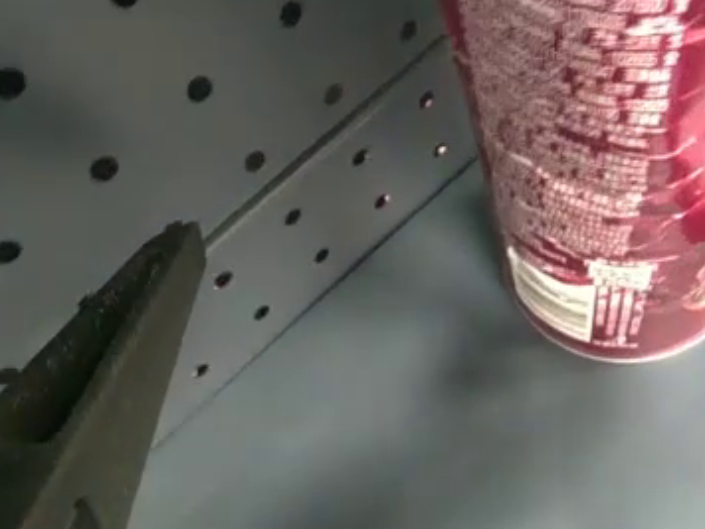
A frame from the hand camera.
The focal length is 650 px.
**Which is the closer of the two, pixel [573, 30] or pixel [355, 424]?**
Pixel [573, 30]

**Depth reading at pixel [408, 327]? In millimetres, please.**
Roughly 197 mm

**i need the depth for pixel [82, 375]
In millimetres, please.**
Roughly 91 mm

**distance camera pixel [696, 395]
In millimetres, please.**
Roughly 168 mm

